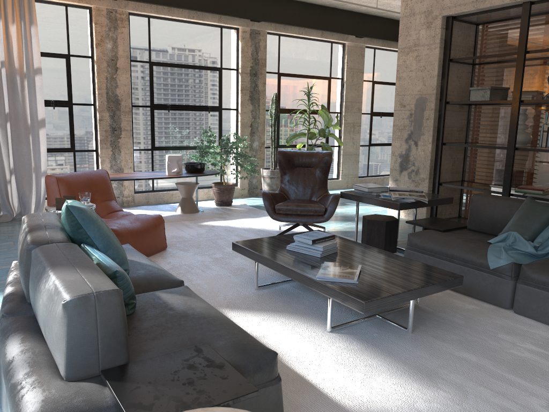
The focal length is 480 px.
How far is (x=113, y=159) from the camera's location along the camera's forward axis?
6.69m

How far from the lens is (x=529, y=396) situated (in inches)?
90.7

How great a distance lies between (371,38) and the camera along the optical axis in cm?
896

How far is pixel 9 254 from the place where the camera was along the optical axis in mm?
4464

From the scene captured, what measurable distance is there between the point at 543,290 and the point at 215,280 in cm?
234

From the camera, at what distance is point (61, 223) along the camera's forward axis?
9.18 feet

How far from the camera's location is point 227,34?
24.4 ft

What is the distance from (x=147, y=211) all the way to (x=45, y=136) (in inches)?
62.6

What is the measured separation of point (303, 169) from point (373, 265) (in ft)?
8.03

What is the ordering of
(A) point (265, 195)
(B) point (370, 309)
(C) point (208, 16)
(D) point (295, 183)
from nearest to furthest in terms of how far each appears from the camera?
(B) point (370, 309) < (A) point (265, 195) < (D) point (295, 183) < (C) point (208, 16)

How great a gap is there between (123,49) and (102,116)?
3.19 feet

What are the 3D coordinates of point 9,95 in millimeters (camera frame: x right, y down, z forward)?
(-3149, -1318, 5659)

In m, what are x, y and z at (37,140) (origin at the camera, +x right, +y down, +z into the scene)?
(-2.96, -0.82, 5.92)

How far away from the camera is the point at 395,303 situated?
109 inches

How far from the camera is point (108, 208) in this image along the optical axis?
463cm

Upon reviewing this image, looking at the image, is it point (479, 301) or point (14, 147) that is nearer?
point (479, 301)

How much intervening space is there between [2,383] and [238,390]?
3.64ft

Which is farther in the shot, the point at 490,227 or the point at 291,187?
the point at 291,187

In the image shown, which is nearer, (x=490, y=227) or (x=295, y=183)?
(x=490, y=227)

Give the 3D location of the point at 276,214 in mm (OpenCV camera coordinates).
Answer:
(19, 91, 4917)

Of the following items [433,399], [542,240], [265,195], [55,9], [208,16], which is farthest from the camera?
[208,16]

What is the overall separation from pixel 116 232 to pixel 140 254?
0.91 m

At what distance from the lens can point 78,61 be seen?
6318mm
